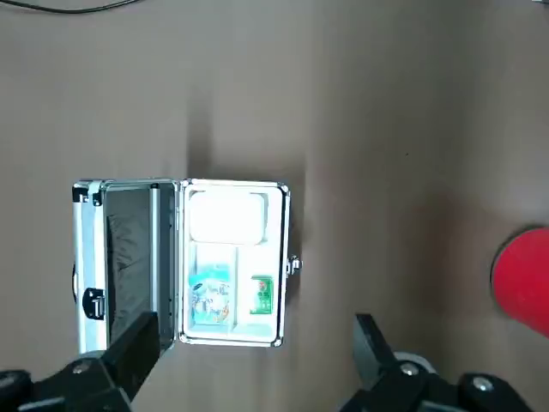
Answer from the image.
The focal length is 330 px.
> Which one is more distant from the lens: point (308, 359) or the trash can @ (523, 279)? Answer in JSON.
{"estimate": "point (308, 359)"}
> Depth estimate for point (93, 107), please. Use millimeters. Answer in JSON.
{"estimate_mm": 590}
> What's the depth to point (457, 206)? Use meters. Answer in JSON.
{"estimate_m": 0.611}
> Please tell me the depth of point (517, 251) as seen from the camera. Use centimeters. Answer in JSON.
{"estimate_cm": 58.0}
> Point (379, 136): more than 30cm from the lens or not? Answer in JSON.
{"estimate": true}
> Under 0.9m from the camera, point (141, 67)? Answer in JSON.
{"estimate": true}
